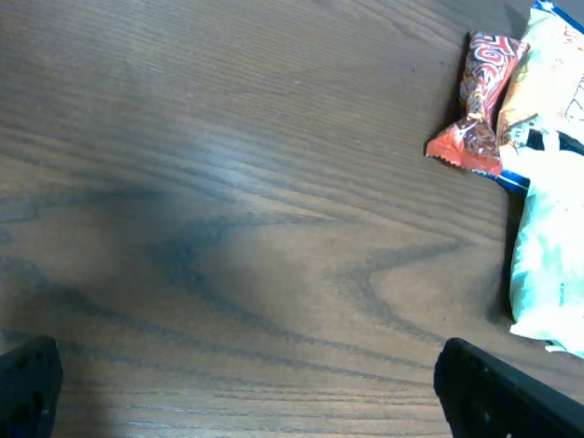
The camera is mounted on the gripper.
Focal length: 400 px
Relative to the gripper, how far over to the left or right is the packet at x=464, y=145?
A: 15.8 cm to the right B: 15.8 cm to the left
A
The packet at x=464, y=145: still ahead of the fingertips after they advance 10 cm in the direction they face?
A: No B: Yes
B
